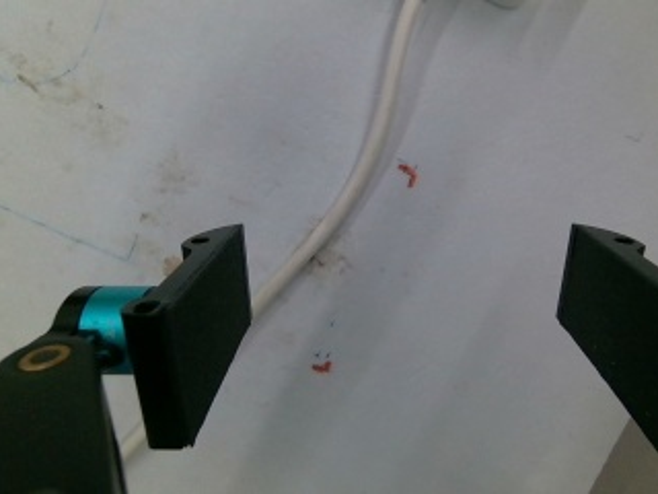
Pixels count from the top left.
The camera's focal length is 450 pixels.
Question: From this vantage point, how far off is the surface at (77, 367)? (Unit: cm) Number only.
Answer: 6.5

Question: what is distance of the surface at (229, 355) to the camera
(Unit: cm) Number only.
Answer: 9.6

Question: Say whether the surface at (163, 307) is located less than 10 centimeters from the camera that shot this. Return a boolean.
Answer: True

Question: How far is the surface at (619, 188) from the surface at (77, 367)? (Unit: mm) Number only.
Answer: 212

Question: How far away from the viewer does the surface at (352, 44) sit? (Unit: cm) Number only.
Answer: 19.3

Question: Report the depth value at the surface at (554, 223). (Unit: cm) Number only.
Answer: 19.3

